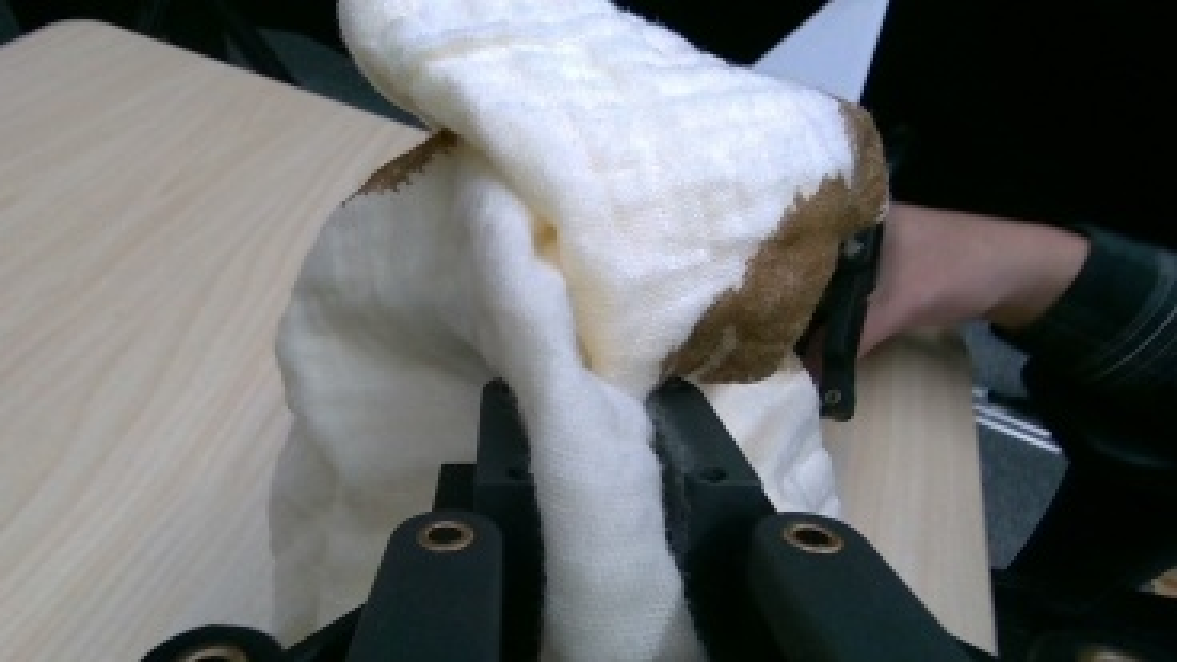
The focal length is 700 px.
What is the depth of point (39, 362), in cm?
28.5
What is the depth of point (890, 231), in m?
0.302
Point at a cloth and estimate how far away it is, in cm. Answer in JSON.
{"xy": [583, 251], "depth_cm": 8.6}
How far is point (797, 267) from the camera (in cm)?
9.2
